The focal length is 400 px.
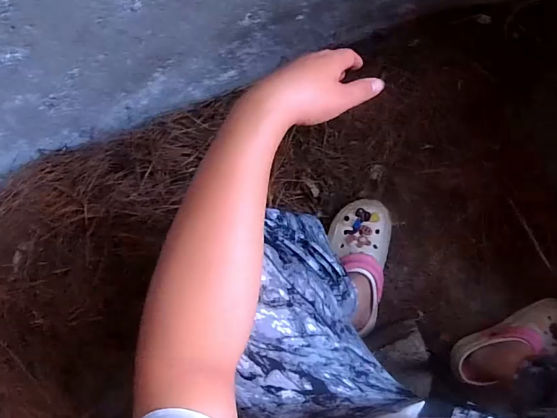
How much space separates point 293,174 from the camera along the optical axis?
0.83 metres

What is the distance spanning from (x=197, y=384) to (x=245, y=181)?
145mm

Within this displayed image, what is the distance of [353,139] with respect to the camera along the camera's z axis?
30.23 inches

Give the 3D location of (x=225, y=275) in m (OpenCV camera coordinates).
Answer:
(-0.038, 0.045, 0.276)

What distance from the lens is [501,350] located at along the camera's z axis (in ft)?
1.93

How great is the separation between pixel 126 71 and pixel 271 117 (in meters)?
0.54

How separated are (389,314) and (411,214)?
0.20 m

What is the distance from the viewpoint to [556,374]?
0.46 m

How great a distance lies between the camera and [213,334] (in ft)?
0.89

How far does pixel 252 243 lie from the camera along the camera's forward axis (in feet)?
0.97

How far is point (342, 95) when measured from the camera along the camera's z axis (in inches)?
12.50

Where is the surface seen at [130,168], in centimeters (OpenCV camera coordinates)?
(-31.4, -8.6, 79.7)

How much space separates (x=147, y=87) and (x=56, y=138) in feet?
0.81

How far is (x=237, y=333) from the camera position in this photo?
28.6 centimetres

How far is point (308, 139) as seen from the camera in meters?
0.81

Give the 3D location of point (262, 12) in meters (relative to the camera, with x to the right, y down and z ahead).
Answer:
(-0.048, -0.334, 0.640)

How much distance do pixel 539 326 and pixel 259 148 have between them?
2.003 ft
